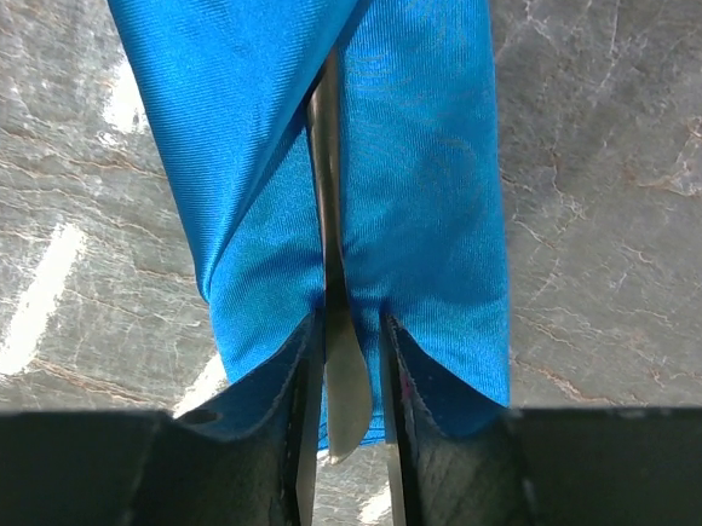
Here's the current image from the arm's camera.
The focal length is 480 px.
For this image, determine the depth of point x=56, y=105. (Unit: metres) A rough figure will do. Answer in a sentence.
Measured from the camera, point x=56, y=105 is 0.13 m away.

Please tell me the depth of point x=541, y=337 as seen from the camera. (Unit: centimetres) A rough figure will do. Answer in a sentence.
Point x=541, y=337 is at a depth of 17 cm.

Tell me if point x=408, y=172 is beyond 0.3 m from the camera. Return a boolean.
False

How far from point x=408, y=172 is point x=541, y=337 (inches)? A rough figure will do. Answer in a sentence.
The Euclidean distance from point x=541, y=337 to point x=408, y=172 measures 3 in.

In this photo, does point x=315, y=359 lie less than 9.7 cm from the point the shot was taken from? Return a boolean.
False

